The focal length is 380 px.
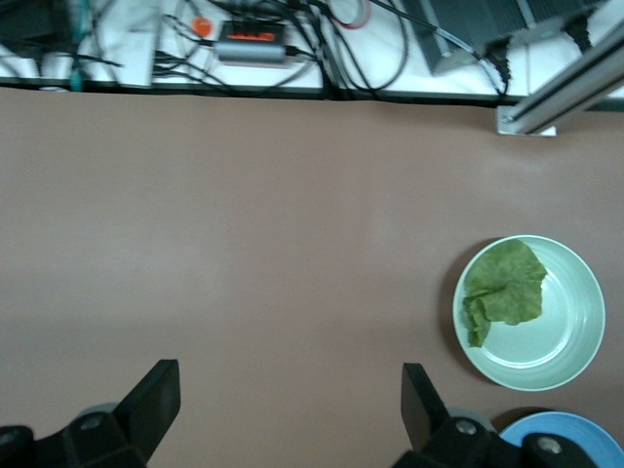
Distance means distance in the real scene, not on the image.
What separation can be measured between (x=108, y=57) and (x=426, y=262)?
52.3 centimetres

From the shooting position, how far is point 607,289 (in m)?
0.512

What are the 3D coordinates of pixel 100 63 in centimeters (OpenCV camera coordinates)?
(-29.8, -24.3, 52.2)

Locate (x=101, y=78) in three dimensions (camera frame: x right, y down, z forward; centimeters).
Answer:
(-29.6, -22.2, 52.0)

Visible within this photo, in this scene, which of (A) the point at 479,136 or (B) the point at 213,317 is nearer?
(B) the point at 213,317

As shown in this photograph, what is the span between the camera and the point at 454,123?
526mm

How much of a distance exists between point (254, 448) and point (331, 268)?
24.9cm

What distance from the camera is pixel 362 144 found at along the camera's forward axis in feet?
1.707

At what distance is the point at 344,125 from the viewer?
522mm

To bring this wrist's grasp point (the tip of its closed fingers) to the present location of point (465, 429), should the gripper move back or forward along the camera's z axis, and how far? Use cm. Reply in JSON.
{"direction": "back", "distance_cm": 6.2}

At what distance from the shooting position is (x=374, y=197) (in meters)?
0.514

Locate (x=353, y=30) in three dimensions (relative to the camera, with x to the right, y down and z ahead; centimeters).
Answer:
(5.5, -29.7, 53.8)

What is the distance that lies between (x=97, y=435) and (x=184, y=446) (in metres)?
0.447

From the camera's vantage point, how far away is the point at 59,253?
49.4 centimetres

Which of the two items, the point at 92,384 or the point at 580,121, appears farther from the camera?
the point at 580,121

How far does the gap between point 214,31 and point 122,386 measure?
495 mm

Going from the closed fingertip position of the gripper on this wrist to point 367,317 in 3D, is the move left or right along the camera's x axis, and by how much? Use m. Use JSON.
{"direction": "right", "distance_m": 0.079}

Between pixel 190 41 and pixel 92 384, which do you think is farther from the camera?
pixel 190 41

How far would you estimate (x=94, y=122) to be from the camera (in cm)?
51.2

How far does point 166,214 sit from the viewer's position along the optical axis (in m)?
0.504

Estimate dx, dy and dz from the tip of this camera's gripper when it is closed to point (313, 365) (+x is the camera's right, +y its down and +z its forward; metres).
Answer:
(0.008, 0.103, 0.327)

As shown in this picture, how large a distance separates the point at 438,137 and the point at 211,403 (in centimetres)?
46.7

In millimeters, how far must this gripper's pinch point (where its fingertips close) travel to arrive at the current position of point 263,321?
338

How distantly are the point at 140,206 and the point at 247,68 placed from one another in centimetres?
24.0

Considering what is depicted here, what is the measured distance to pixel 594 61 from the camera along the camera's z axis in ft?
1.182
